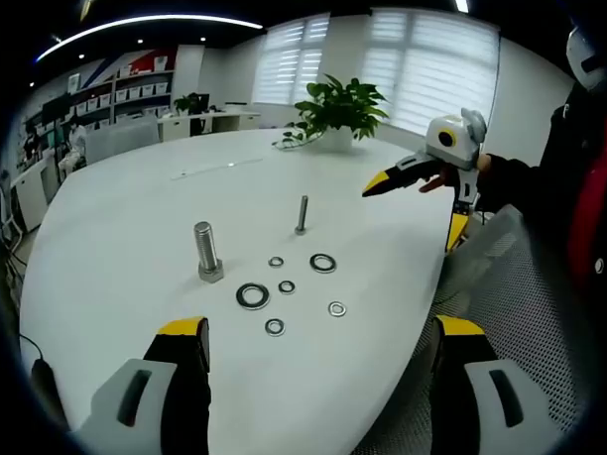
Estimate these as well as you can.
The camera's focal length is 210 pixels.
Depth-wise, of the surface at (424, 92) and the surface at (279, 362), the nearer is the surface at (279, 362).
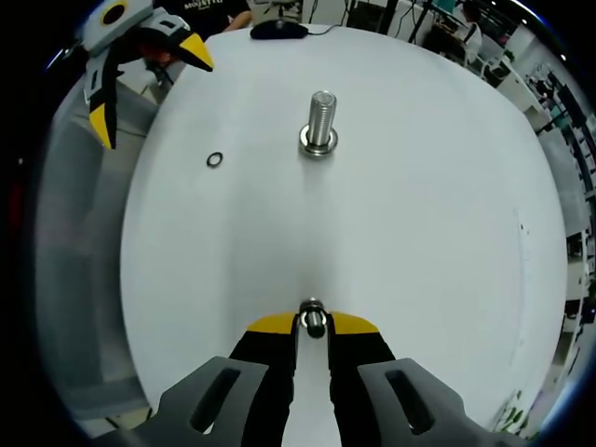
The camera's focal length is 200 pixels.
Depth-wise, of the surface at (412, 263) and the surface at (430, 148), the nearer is the surface at (412, 263).
